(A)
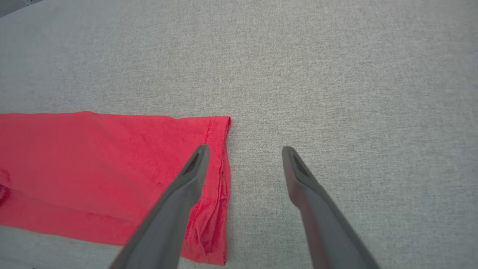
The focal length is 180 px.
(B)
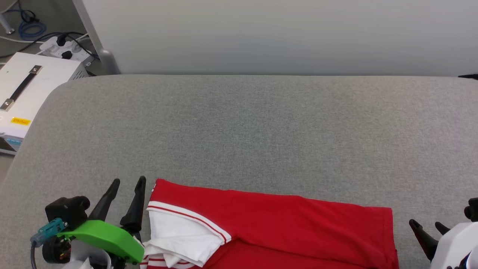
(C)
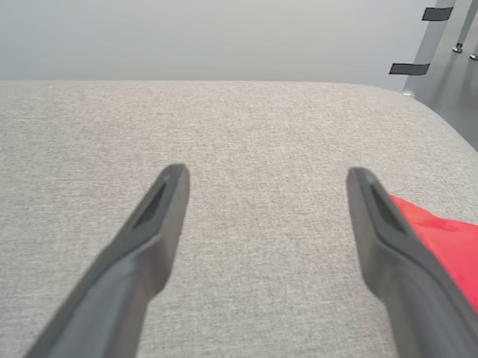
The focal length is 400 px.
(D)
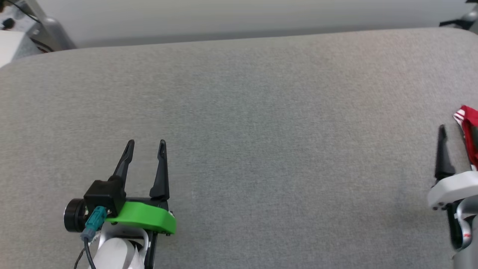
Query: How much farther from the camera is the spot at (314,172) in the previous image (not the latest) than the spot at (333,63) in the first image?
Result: 11.7 centimeters
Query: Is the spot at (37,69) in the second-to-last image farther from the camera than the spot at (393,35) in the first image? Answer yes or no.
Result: yes
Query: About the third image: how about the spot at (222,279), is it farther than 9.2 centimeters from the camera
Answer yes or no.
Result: yes
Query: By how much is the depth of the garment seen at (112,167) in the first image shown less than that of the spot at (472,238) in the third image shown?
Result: 7.1 centimeters
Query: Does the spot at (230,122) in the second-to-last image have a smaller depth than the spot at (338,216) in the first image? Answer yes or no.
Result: no
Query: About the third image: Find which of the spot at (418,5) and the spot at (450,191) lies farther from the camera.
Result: the spot at (418,5)
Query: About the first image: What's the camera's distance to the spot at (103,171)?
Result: 17.9 centimeters
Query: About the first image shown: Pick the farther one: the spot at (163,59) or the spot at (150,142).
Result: the spot at (163,59)
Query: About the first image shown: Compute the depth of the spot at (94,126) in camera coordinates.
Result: 19.6 centimeters
